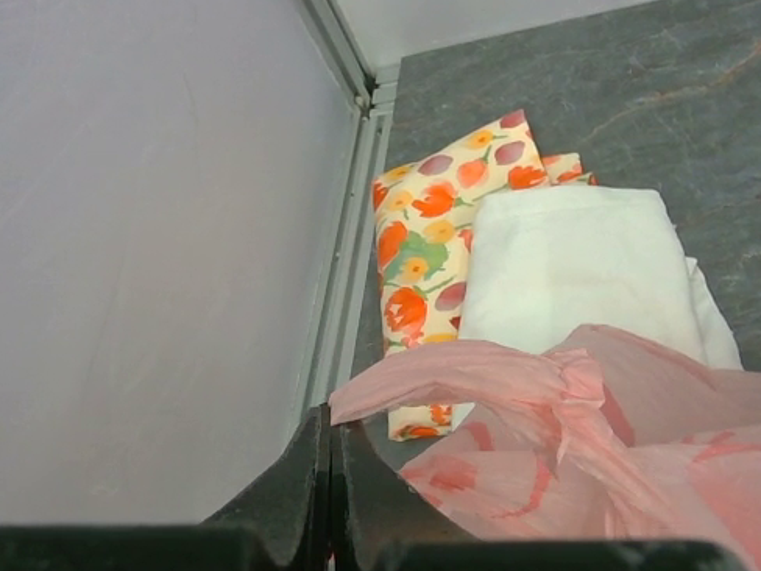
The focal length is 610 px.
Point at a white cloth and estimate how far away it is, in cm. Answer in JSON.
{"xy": [565, 259], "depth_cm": 44.6}
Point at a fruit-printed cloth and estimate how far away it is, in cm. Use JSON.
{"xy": [426, 202], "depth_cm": 54.8}
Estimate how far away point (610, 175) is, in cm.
52.1
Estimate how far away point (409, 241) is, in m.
0.534
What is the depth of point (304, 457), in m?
0.107
